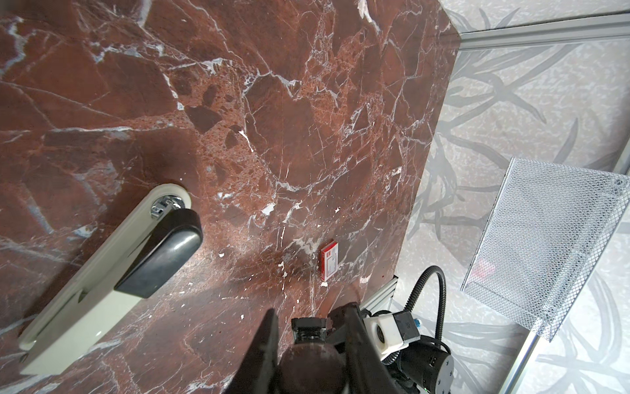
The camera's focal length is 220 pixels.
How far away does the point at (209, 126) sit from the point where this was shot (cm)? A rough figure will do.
22 centimeters

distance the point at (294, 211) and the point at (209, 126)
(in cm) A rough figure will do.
16 centimeters

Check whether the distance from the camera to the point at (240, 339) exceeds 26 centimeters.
yes

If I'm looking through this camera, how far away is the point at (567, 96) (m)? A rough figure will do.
0.50 meters

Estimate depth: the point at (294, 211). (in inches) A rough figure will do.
13 inches

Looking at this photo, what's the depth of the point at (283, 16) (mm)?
235 millimeters

